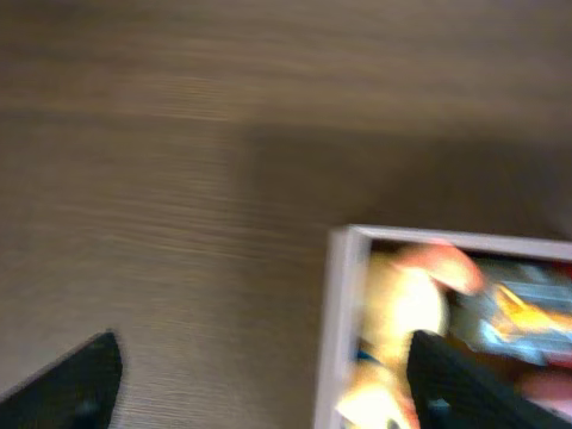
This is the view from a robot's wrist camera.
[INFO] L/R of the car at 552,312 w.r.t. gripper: right
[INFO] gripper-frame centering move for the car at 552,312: 0.151 m right, 0.063 m down
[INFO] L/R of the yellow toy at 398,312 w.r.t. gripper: right
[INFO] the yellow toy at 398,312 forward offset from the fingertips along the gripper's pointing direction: 0.098 m
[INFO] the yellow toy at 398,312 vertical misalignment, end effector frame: 0.070 m down
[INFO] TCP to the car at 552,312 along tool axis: 0.088 m
